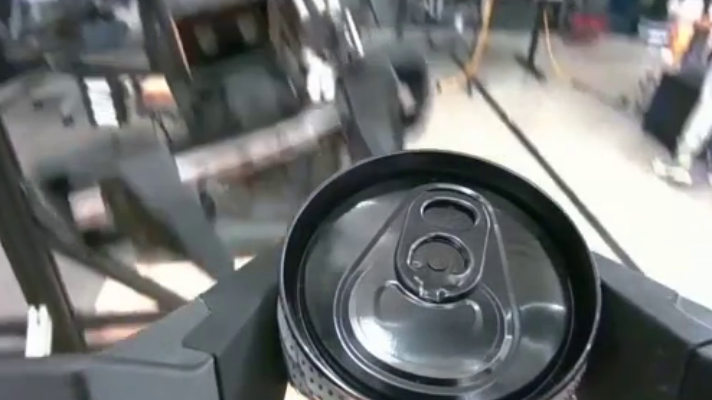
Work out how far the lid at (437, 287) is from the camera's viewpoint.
0.079 metres.
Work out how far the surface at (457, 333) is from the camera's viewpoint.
0.076 metres.
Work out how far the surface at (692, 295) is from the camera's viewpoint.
2.005 metres.
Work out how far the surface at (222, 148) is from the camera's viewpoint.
0.228 metres.
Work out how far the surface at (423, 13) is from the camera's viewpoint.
4.463 metres.
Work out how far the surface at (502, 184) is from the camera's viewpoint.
0.094 metres.
